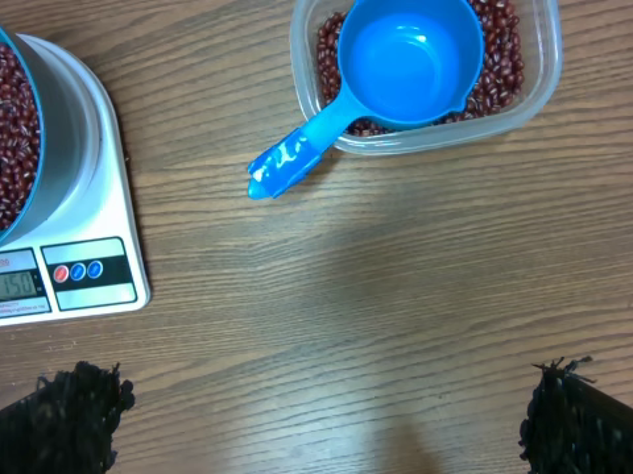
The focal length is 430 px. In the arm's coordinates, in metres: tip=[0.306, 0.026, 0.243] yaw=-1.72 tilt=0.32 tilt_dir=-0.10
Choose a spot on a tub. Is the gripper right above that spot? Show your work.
Tub: pixel (546, 59)
Where the gripper would land: (335, 243)
Error right in the image ≈ 0.128 m
Error up in the image ≈ 0.123 m
Image right, in the arm's axes = (cos(yaw), sin(yaw)) = (cos(-1.72), sin(-1.72)) = (-0.149, -0.989)
Image up, in the arm's axes = (-sin(yaw), cos(yaw)) = (0.989, -0.149)
Move = error right × image right + error up × image up = 0.128 × (-0.149, -0.989) + 0.123 × (0.989, -0.149) = (0.103, -0.145) m
Goal = tip + move = (0.306, 0.026) + (0.103, -0.145) = (0.409, -0.119) m
Length of the move = √(0.103² + (-0.145)²) = 0.178 m
Lined up (within 0.02 m)? 0.178 ≥ 0.02, so no
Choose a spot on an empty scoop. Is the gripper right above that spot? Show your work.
Empty scoop: pixel (405, 67)
Where the gripper would land: (335, 243)
Error right in the image ≈ 0.048 m
Error up in the image ≈ 0.126 m
Image right, in the arm's axes = (cos(yaw), sin(yaw)) = (cos(-1.72), sin(-1.72)) = (-0.149, -0.989)
Image up, in the arm's axes = (-sin(yaw), cos(yaw)) = (0.989, -0.149)
Move = error right × image right + error up × image up = 0.048 × (-0.149, -0.989) + 0.126 × (0.989, -0.149) = (0.117, -0.066) m
Goal = tip + move = (0.306, 0.026) + (0.117, -0.066) = (0.423, -0.040) m
Length of the move = √(0.117² + (-0.066)²) = 0.134 m
Lined up (within 0.02 m)? 0.134 ≥ 0.02, so no
